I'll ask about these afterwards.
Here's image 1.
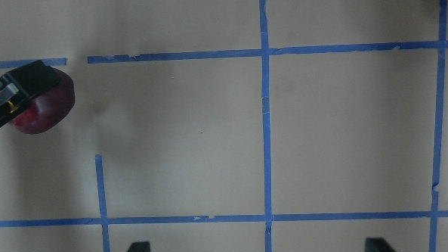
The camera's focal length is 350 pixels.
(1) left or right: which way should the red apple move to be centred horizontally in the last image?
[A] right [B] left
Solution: [A]
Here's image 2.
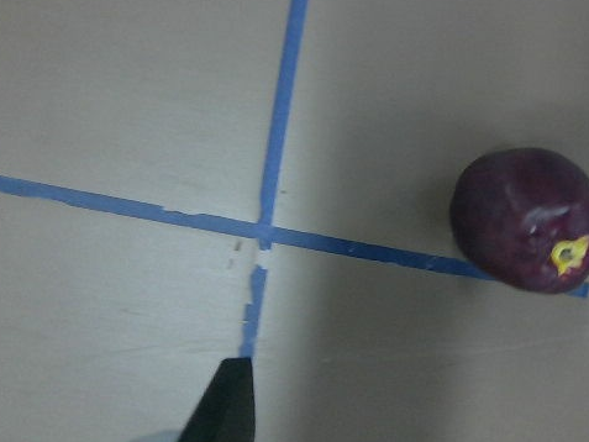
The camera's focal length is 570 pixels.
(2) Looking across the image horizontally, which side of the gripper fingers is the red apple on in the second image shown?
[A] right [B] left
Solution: [A]
